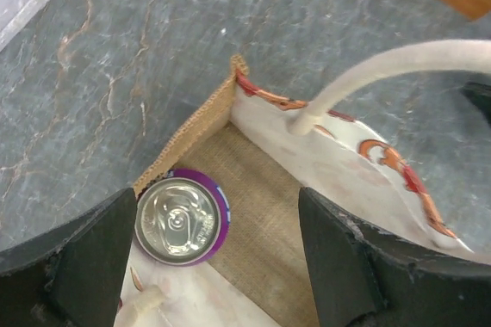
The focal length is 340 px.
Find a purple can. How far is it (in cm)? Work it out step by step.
Location: (183, 212)
Edges: (177, 265), (188, 170)
Size in pixels = sqrt((188 - 177)^2 + (265 - 170)^2) = 96 px
Real size: about 6.1 cm
Distance from the camera = focal length * real size / size in pixels = 340 * 6.1 / 96 = 21.6 cm
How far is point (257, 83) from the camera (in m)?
0.332
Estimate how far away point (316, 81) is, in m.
0.331
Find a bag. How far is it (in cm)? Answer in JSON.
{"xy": [258, 169], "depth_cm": 32.1}
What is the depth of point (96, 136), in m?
0.330
